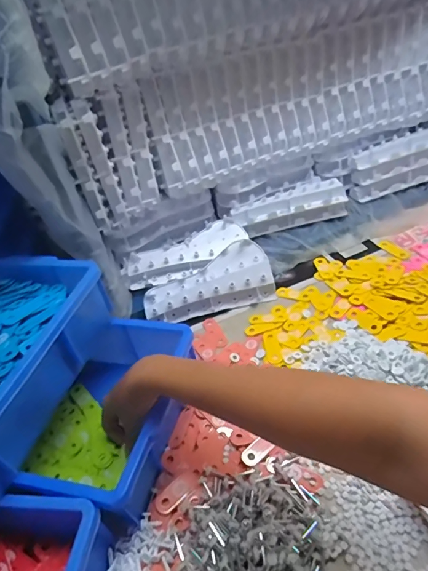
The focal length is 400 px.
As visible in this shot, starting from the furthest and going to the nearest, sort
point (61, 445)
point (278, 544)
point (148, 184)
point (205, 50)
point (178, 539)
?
point (148, 184)
point (205, 50)
point (61, 445)
point (178, 539)
point (278, 544)

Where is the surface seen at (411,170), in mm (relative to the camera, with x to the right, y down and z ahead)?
(423, -248, 869)

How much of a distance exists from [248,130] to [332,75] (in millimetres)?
201

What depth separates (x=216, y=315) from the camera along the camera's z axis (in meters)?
0.72

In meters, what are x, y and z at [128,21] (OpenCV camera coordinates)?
(-0.122, -0.376, 0.577)

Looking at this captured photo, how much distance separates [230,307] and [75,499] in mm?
396

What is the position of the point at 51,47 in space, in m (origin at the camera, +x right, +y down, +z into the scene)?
(-0.238, -0.348, 0.593)

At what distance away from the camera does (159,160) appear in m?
0.76

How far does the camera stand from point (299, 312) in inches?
27.21

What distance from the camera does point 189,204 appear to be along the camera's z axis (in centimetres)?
84.8

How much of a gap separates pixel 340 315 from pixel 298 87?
455mm

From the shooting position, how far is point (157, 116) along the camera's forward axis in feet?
2.33

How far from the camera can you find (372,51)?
0.79m

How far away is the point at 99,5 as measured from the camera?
55.7cm

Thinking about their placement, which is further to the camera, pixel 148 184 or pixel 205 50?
pixel 148 184

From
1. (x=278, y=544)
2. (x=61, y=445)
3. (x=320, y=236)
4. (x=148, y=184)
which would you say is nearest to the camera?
(x=278, y=544)

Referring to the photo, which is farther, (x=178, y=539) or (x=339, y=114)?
(x=339, y=114)

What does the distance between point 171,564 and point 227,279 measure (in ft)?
1.34

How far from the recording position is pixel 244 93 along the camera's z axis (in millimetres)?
756

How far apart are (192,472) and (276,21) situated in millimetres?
699

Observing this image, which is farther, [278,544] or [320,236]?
[320,236]

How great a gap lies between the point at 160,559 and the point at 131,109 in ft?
2.12

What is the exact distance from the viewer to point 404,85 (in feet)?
2.73
